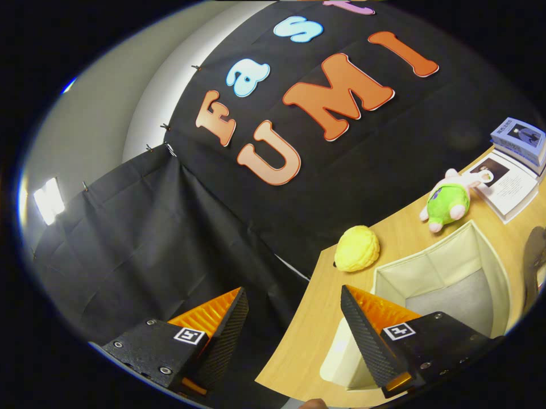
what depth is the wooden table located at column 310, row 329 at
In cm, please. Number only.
44.7
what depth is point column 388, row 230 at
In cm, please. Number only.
56.6
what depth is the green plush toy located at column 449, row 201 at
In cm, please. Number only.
28.1
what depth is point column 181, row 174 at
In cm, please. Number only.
107.3
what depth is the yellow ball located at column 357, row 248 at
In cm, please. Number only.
51.1
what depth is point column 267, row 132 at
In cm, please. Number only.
76.1
